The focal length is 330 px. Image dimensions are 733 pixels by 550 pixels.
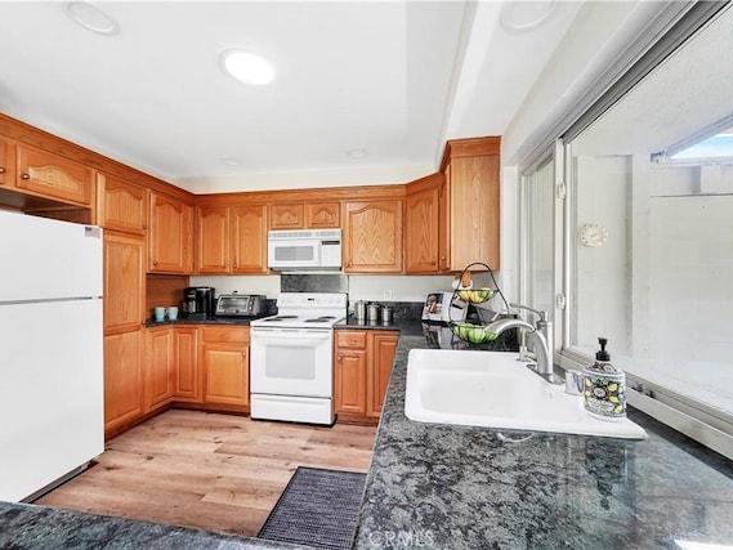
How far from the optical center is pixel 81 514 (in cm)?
40

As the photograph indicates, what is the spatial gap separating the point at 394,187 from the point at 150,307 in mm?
2562

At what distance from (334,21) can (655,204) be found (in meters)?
1.40

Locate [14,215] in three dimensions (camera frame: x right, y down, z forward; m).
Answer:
(-1.80, -0.30, 1.56)

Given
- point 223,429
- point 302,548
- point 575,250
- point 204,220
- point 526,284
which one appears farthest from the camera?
point 204,220

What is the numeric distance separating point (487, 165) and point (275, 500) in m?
2.45

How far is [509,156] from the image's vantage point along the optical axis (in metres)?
2.05

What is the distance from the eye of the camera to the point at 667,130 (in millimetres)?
1127

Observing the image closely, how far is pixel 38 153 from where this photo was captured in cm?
187

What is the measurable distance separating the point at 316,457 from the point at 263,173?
2.71 meters

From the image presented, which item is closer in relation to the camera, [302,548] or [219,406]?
[302,548]

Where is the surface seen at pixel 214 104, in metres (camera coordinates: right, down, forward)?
(-0.96, -1.06, 1.99)

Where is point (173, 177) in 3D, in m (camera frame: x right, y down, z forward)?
(-2.13, -1.07, 3.46)

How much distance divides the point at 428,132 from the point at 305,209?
1.34 metres

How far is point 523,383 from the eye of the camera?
1.31 meters

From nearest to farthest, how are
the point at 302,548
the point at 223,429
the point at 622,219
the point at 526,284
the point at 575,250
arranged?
1. the point at 302,548
2. the point at 622,219
3. the point at 575,250
4. the point at 526,284
5. the point at 223,429

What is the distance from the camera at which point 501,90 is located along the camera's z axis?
5.48 feet

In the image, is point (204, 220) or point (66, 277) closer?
point (66, 277)

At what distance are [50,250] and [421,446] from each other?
2214 millimetres

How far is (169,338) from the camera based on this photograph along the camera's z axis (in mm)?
2881

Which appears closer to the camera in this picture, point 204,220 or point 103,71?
point 103,71

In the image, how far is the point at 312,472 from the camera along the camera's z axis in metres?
2.07

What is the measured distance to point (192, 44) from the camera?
4.79ft
